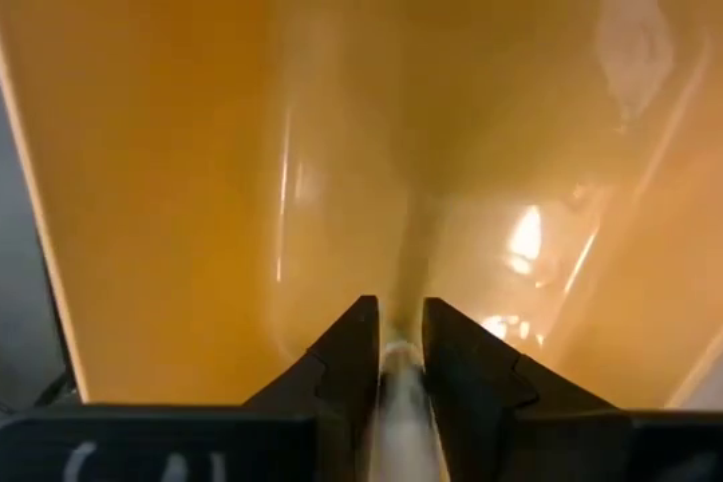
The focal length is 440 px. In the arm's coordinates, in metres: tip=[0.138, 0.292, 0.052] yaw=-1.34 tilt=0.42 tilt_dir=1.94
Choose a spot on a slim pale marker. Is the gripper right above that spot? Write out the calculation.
Slim pale marker: at (402, 400)
Going straight down, the gripper lands at: (450, 252)
Offset right in the image ≈ 0.006 m, ignoring height (the point only appears left of the landing spot because of the viewpoint)
Offset up in the image ≈ -0.008 m
Image right, in the arm's axes = (cos(yaw), sin(yaw)) = (cos(-1.34), sin(-1.34)) = (0.229, -0.973)
Image up, in the arm's axes = (-sin(yaw), cos(yaw)) = (0.973, 0.229)
Move = offset right × image right + offset up × image up = 0.006 × (0.229, -0.973) + (-0.008) × (0.973, 0.229) = (-0.006, -0.008) m
Goal = tip + move = (0.138, 0.292) + (-0.006, -0.008) = (0.132, 0.284) m
Distance to move = √((-0.006)² + (-0.008)²) = 0.010 m
Lined up (within 0.02 m)? 0.010 < 0.02, so yes
